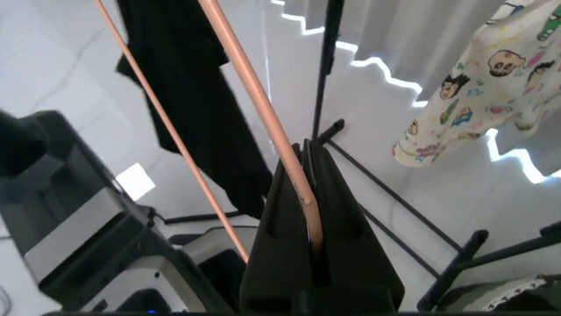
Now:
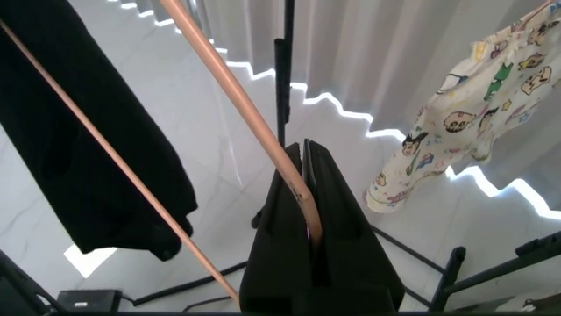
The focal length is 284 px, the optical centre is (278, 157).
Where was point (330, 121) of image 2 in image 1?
[376, 87]
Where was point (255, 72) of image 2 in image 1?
[308, 27]
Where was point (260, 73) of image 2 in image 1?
[312, 29]
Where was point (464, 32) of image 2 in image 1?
out of view
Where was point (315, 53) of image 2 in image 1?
[371, 13]
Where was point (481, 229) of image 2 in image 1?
[512, 217]
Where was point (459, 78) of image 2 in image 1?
[514, 8]
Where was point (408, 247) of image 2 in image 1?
[430, 221]
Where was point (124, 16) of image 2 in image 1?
out of view
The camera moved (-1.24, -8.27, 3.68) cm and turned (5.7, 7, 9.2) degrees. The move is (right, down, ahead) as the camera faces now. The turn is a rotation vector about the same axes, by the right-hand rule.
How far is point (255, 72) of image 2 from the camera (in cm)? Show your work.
In image 1: (308, 27)
Lens distortion: small
With the camera's turn undone = (308, 27) rotated by (-5.7, -7, -9.2) degrees = (255, 60)
Shift in y = 60 - 72 = -12 px
Pixels from centre = 60 - 157 = -97 px
Depth = (focal length × move down - pixels from centre × move ahead) / shift = (284 × (-8.27) - (-97) × 3.68) / (-12) = (-2348.68 - (-356.96)) / (-12) = -1991.72 / (-12) = 166.0 cm
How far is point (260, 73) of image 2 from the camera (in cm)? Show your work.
In image 1: (312, 29)
Lens distortion: small
With the camera's turn undone = (312, 29) rotated by (-5.7, -7, -9.2) degrees = (259, 61)
Shift in y = 61 - 73 = -12 px
Pixels from centre = 61 - 157 = -96 px
Depth = (focal length × move down - pixels from centre × move ahead) / shift = (284 × (-8.27) - (-96) × 3.68) / (-12) = (-2348.68 - (-353.28)) / (-12) = -1995.4 / (-12) = 166.3 cm
